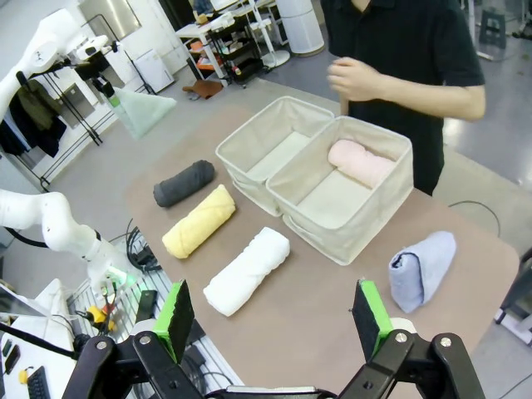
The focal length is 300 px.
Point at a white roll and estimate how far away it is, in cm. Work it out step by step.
Location: (231, 287)
Edge pixels: (213, 306), (283, 236)
Span in pixels = sqrt((283 - 213)^2 + (306 - 236)^2) = 99 px
Real span ≈ 21.3 cm
Depth = focal length * real span / span in pixels = 300 * 21.3 / 99 = 64.5 cm
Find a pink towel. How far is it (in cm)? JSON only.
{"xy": [350, 157], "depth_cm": 71.5}
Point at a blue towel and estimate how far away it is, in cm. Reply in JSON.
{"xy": [418, 269], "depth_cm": 43.5}
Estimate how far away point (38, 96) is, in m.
3.02
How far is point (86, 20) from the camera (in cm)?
292.7
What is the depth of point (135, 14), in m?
3.33
